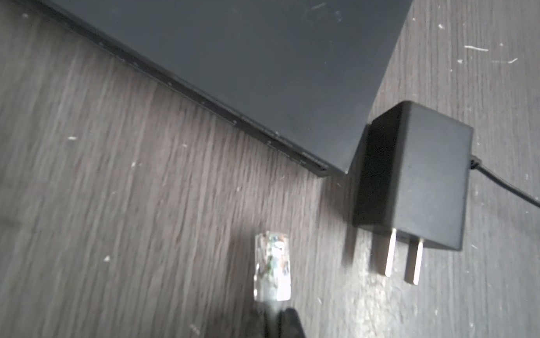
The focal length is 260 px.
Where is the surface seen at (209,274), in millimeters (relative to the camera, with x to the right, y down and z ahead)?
(-23, 38, 101)

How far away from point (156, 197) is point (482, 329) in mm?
159

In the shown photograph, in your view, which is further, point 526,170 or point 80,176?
point 526,170

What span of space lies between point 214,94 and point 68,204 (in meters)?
0.066

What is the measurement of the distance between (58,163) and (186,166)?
0.150ft

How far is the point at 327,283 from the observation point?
0.110 m

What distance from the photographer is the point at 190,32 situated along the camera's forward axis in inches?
3.66

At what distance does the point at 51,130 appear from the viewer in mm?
99

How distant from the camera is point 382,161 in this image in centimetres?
10.9

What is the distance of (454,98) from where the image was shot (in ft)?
0.473

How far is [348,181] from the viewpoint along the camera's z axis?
4.76 inches

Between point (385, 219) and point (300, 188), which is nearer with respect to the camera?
point (385, 219)

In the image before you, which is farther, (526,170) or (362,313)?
(526,170)

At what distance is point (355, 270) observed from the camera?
0.114 m

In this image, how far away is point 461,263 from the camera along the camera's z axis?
0.413ft

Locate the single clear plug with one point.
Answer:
[272,268]

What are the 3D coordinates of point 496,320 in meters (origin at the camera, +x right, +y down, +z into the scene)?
(0.110, 0.069, 0.124)

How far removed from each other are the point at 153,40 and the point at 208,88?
2.4 cm
